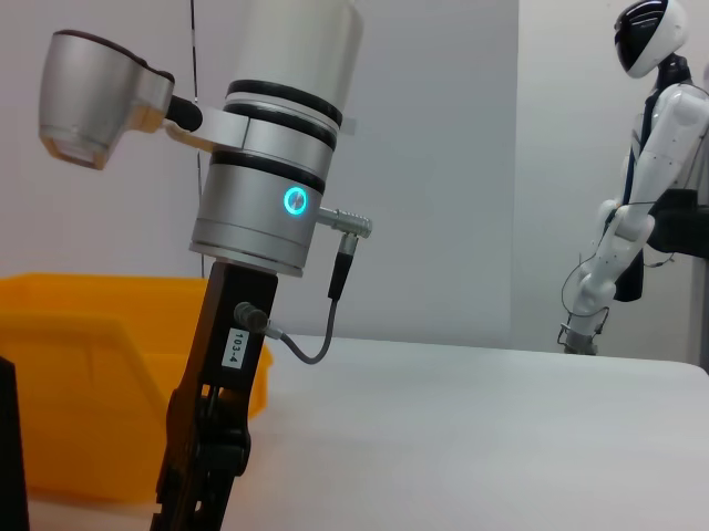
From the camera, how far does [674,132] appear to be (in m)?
1.69

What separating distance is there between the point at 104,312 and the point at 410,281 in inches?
15.46

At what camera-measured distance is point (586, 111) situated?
7.905 ft

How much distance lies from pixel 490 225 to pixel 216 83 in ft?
1.27

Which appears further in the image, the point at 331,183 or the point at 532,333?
the point at 532,333

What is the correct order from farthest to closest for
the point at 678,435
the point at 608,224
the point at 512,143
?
1. the point at 608,224
2. the point at 512,143
3. the point at 678,435

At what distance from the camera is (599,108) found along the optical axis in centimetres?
239.4

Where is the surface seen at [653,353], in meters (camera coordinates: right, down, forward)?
(1.130, 0.315, 2.519)

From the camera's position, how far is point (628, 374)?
67.0 cm

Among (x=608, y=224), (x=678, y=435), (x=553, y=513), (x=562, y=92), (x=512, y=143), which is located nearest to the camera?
(x=553, y=513)

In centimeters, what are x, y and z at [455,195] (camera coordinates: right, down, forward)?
(12.7, -8.6, 79.3)

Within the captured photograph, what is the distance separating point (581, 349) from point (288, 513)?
173.3 cm

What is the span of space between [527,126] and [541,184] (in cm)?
21.6

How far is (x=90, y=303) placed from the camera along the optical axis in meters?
0.53

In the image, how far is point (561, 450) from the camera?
49.4 cm

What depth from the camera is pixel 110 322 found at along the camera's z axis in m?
0.38

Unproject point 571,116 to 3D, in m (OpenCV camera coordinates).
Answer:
(0.799, -0.544, 2.429)

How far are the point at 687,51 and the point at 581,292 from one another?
1045 millimetres

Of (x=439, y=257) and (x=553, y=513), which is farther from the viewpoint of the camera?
(x=439, y=257)

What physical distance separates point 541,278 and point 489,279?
72.17 inches

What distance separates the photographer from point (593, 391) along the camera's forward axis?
0.62 metres

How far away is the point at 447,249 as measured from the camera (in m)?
0.80

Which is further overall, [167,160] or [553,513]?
[167,160]
